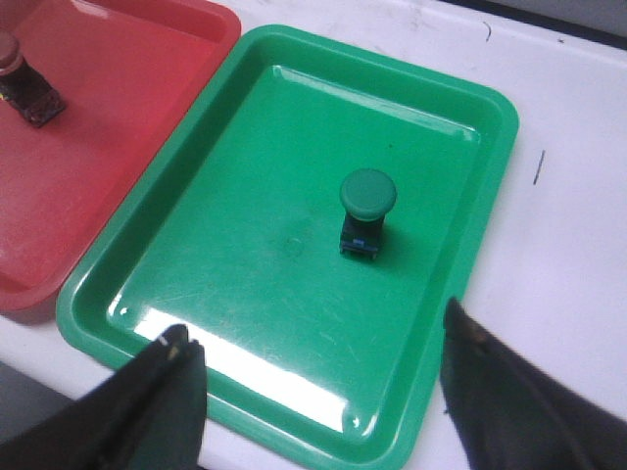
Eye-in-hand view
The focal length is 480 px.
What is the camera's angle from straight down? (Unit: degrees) 26
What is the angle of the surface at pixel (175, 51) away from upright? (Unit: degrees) 89
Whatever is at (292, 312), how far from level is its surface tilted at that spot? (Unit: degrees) 1
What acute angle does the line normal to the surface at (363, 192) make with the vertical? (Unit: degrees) 3
